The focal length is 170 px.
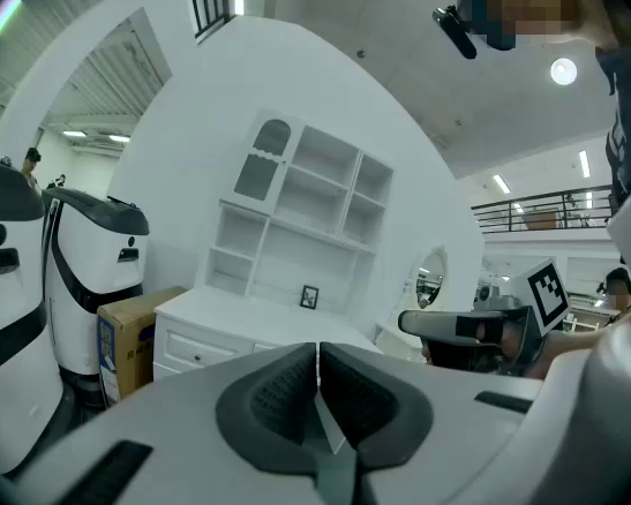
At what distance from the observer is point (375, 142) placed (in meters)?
1.451

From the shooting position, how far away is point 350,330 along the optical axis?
103.8cm

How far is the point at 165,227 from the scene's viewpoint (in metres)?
1.043

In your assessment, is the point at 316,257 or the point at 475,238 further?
the point at 475,238

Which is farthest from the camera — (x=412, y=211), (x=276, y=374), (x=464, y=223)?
(x=464, y=223)

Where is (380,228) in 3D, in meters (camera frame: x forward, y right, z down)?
(1.169, 0.452, -0.168)

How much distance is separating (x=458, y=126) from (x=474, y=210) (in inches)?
105.54

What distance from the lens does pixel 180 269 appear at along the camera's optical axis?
1.064 metres

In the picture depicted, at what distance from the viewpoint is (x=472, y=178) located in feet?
13.373

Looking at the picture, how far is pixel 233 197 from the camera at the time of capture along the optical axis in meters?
0.910

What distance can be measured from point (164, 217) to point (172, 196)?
16.4 centimetres

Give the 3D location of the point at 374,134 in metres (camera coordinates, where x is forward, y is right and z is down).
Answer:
(1.451, 0.560, -1.147)

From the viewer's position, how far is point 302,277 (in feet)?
4.213

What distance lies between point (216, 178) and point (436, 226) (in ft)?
6.916

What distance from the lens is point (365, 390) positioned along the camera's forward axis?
6.4 cm

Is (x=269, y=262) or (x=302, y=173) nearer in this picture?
(x=302, y=173)

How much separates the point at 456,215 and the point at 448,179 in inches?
17.72

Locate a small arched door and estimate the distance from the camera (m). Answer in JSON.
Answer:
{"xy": [258, 161], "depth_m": 0.945}
